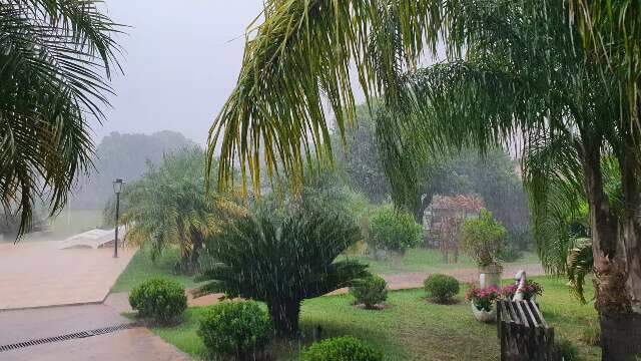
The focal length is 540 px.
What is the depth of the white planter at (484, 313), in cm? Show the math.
Endpoints: (470, 308), (496, 313)
Actual span ≈ 36.3 cm
Span in pixels = √((496 − 470)² + (313 − 308)²) = 26 px
Distance from the camera = focal length × actual span ÷ span in pixels = 540 × 36.3 ÷ 26 = 753.9 cm
